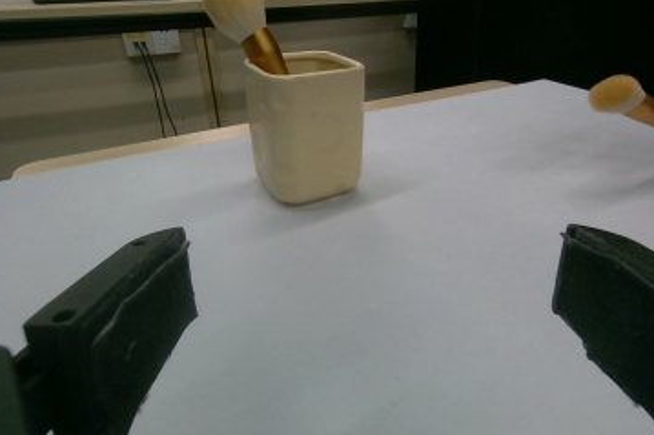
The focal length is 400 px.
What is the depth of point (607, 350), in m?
0.078
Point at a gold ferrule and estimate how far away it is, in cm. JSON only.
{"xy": [259, 44], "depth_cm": 30.6}
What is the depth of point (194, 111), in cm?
148.0
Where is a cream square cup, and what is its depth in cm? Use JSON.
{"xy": [305, 104], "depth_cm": 28.9}
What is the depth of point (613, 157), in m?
0.421
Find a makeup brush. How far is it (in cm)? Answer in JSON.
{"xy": [618, 95], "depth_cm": 31.8}
